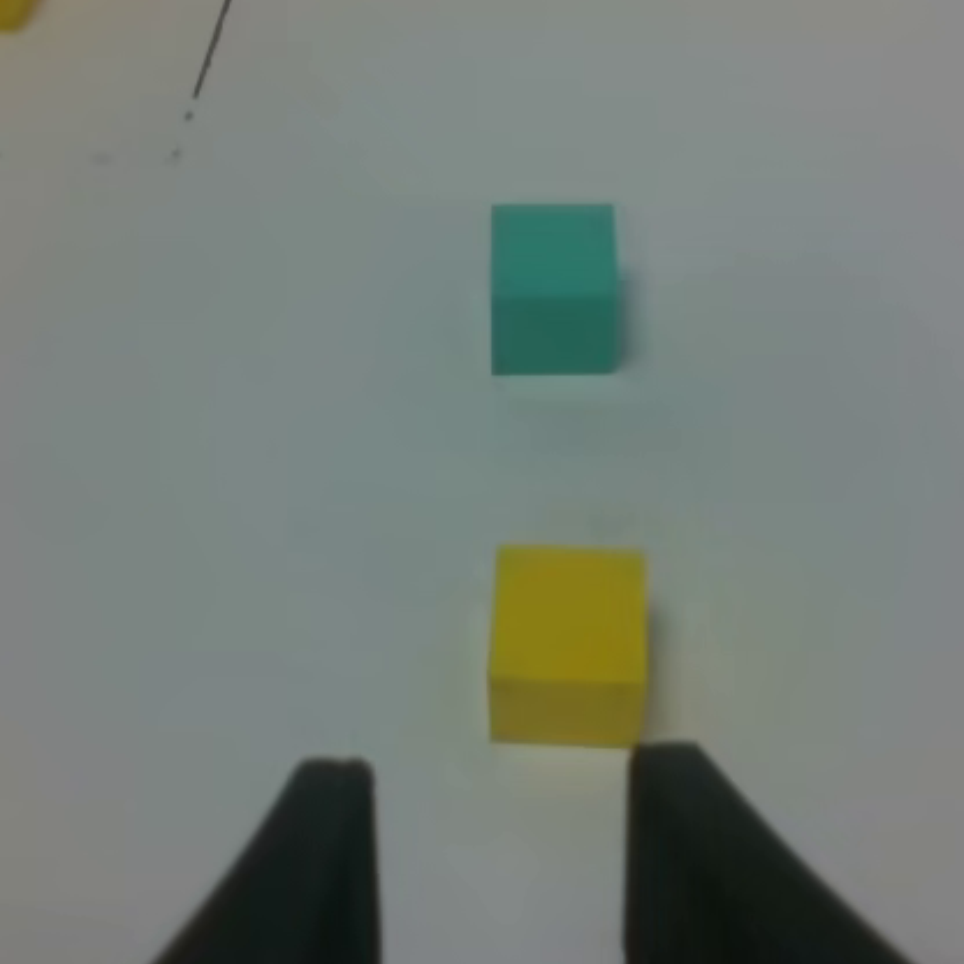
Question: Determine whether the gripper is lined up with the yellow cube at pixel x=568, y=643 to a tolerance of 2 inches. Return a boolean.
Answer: False

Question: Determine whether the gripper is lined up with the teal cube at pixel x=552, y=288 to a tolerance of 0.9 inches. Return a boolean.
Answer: False

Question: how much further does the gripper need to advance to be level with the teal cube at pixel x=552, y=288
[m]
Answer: Looking down the gripper's axis, the fingertips are behind the teal cube at pixel x=552, y=288 by 0.303 metres.

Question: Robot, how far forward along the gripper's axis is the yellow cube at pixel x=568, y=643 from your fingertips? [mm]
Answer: Counting only the direction the gripper points, the yellow cube at pixel x=568, y=643 is ahead of the jaw tips by 202 millimetres.

